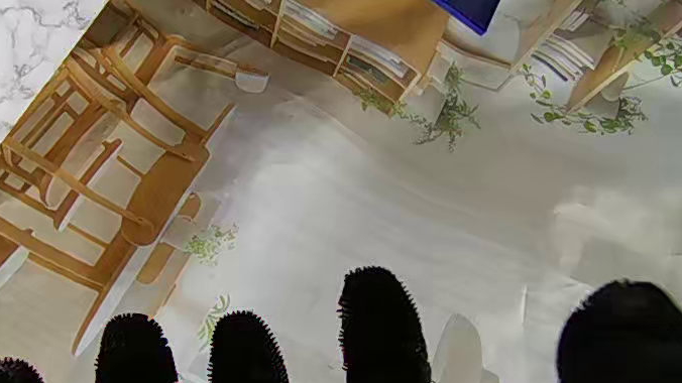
How far does the spot at pixel (263, 13) lie from the point of view of this shot, in centimetres? Number only. 89.2
I'm wondering how far the spot at pixel (78, 259) is from the spot at pixel (576, 278). Report lengths in centimetres. Number only. 70.4
Of the spot at pixel (540, 260) and the spot at pixel (78, 259), which is a longer way from the camera? spot at pixel (540, 260)
From the spot at pixel (560, 244), how far is the spot at pixel (453, 285), in centimetres? Number only. 20.1
Along the viewing direction, how far away is the spot at pixel (560, 244), in centimetres? Number only. 87.7
